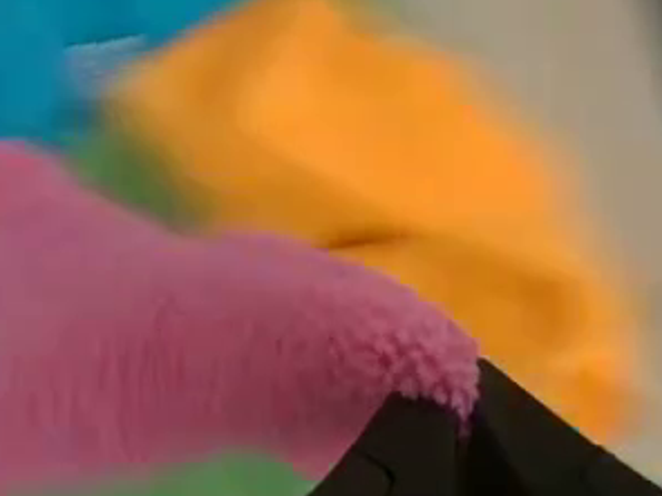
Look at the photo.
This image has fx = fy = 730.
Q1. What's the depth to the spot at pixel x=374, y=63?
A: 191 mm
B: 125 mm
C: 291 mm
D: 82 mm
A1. C

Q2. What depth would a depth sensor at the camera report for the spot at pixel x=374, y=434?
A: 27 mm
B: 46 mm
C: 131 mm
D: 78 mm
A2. D

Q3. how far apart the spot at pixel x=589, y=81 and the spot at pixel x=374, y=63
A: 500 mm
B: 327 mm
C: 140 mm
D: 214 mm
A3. C

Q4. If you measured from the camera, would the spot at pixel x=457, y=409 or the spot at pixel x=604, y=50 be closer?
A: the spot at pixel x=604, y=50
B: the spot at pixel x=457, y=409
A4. B

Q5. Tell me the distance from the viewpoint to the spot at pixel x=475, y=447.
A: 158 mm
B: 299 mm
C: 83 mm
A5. C

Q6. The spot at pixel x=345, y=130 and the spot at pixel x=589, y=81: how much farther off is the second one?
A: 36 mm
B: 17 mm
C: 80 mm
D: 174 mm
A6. C

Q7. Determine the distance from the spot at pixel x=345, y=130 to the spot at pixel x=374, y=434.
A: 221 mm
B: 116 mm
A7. A

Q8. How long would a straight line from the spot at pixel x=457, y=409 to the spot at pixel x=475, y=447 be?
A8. 5 mm

